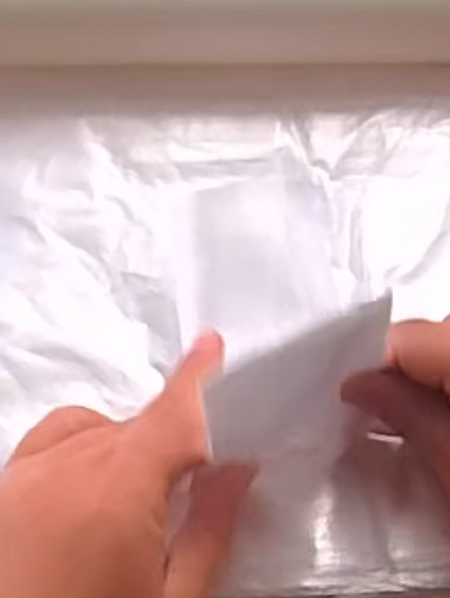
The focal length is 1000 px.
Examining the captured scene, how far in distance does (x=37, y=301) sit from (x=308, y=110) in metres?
0.134

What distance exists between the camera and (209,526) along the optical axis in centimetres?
31.4

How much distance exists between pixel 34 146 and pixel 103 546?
0.577ft

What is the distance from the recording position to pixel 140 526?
0.283m

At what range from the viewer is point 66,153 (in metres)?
0.393

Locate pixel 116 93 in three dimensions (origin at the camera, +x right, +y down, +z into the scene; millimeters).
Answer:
(-43, -82, 408)

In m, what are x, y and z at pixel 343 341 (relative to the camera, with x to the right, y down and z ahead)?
(0.036, 0.013, 0.301)

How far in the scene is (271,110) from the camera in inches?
16.10

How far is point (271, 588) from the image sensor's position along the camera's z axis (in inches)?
13.03

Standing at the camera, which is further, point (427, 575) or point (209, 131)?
point (209, 131)

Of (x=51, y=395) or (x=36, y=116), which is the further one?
(x=36, y=116)

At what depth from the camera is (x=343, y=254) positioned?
38.1 centimetres

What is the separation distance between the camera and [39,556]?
28.2 cm

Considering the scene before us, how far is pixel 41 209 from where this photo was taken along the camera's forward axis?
0.384m

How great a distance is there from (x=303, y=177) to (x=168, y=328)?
82 mm

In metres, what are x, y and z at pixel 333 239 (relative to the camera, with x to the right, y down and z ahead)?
(0.042, -0.023, 0.383)

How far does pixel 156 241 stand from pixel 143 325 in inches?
1.31

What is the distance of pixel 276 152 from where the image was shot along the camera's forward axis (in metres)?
0.398

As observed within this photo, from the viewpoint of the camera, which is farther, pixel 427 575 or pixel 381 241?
pixel 381 241

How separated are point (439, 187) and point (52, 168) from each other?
150 millimetres

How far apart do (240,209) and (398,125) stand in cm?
8.3
